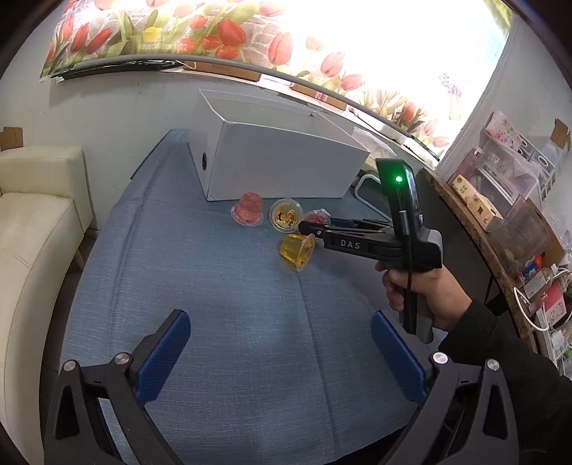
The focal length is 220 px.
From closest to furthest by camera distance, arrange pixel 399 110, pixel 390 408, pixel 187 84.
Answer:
pixel 390 408, pixel 187 84, pixel 399 110

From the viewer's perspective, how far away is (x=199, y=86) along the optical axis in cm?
43.2

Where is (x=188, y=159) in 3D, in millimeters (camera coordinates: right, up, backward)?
(-171, 159, -348)

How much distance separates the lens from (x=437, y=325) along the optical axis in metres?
0.21

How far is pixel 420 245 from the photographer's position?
0.18m

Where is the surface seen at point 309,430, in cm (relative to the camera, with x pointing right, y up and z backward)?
(2.4, -16.5, -14.7)

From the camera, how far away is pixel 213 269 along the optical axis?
22.9 cm

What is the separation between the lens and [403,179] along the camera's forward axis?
180 millimetres

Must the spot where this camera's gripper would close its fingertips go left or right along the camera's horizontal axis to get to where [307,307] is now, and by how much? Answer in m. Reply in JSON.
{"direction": "right", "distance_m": 0.028}

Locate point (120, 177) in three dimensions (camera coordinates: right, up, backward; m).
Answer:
(-0.557, 0.240, -0.573)

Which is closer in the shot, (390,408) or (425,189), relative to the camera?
(390,408)

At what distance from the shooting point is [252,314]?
0.21 meters

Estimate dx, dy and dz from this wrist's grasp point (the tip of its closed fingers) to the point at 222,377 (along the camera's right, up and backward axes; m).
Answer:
(-0.051, -0.076, -0.028)

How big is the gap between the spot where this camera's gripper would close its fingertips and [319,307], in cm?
12.7

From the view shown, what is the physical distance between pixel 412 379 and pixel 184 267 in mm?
219

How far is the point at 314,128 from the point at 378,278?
0.37 meters

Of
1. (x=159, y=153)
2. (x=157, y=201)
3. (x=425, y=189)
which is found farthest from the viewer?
(x=425, y=189)

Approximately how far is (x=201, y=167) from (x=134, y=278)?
0.639 feet

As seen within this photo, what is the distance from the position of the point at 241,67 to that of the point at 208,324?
21.37 inches

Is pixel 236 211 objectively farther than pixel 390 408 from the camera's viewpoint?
Yes

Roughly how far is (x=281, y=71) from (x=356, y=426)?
68.5 centimetres

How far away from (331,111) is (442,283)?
56.4cm

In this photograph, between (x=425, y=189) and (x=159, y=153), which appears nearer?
(x=159, y=153)

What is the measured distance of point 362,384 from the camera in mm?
194

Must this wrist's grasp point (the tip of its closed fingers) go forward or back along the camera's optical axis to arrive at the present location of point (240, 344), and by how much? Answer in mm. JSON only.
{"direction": "forward", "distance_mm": 55}

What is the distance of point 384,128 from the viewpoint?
2.084 feet

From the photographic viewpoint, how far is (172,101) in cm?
44.4
